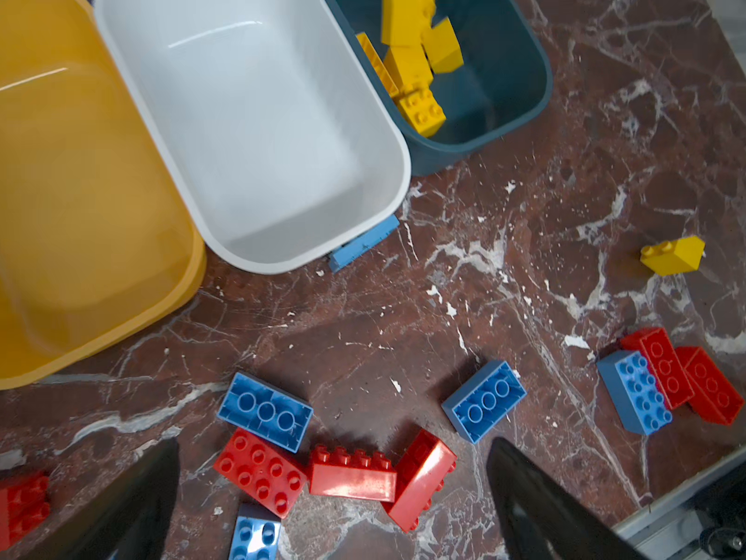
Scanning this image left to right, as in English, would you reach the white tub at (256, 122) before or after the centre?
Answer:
before
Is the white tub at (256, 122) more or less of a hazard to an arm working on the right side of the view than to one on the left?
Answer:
less
